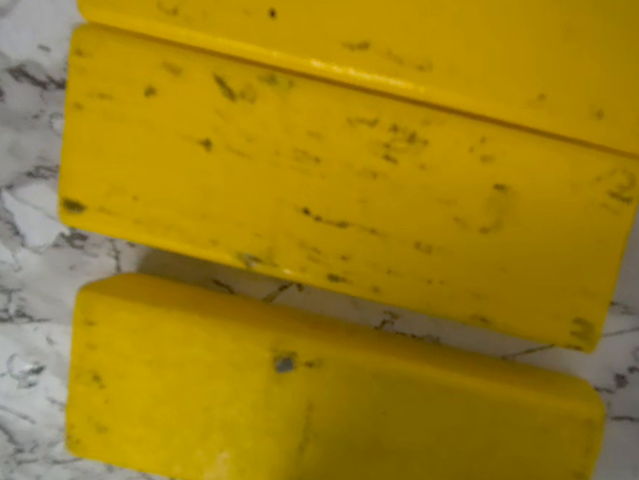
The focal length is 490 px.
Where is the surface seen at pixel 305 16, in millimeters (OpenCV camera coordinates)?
(-1, -30, 77)

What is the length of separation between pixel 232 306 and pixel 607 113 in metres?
0.069

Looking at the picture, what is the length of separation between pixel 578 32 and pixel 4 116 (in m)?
0.104

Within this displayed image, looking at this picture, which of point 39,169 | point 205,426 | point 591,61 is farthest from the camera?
point 39,169

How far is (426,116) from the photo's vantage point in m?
0.075

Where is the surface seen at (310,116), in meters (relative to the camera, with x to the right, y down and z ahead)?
(0.000, -0.017, 0.079)

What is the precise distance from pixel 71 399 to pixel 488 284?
74 millimetres

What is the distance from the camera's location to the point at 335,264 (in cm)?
8.0

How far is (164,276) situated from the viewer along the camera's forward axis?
0.104 m

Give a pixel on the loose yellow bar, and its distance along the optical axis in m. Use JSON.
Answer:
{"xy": [333, 419], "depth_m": 0.084}

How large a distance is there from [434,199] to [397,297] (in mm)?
16

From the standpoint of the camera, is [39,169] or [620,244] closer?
[620,244]

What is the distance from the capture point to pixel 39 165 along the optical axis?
10.9 centimetres

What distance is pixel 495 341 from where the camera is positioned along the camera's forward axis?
0.088m

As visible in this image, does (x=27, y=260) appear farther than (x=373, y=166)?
Yes

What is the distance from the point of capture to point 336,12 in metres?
0.076

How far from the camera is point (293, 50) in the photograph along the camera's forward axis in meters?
0.078

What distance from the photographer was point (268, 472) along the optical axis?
0.087 metres
